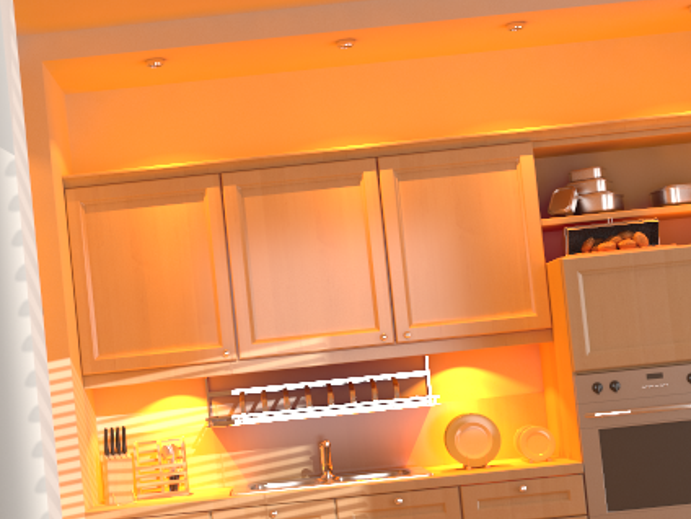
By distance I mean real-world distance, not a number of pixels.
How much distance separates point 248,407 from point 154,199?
929 millimetres

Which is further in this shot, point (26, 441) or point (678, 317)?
point (678, 317)

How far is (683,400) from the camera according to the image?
5268 millimetres

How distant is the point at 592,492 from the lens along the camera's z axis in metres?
5.22

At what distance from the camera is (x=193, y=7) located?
514 centimetres

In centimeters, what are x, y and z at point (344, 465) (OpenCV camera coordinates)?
(0, 83, 577)

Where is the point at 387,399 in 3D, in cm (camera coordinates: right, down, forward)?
(17, 56, 579)

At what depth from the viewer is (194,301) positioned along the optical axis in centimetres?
548

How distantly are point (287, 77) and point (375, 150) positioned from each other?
583 mm

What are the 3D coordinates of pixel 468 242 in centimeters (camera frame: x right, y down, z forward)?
(47, -6, 555)

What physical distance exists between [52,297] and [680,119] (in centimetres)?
247

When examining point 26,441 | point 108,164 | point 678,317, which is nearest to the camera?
point 26,441

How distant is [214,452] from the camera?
5.75 meters

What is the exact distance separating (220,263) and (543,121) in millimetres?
1464

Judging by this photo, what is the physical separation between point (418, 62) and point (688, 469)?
1.94 m

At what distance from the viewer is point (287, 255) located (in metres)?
5.52

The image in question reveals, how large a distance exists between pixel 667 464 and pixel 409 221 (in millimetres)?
1305

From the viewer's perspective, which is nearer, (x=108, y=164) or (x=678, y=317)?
(x=678, y=317)

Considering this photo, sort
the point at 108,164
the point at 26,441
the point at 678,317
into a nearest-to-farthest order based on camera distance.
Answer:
the point at 26,441, the point at 678,317, the point at 108,164

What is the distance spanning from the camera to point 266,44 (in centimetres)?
540

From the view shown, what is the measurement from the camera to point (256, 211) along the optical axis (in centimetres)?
552

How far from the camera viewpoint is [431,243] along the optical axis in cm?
555

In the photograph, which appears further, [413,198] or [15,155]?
[413,198]
